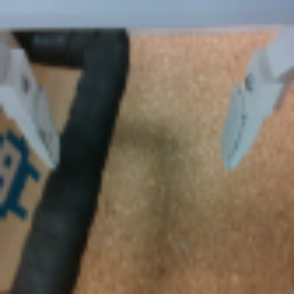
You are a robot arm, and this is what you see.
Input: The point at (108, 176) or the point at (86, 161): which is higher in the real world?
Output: point at (86, 161)
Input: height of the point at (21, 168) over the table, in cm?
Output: 9.9
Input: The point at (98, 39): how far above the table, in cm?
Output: 15.7
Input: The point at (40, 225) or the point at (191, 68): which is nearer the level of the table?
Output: point at (191, 68)
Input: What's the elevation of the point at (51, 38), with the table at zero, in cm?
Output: 15.1
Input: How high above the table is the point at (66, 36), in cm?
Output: 15.2
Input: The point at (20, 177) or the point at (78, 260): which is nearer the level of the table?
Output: point at (20, 177)
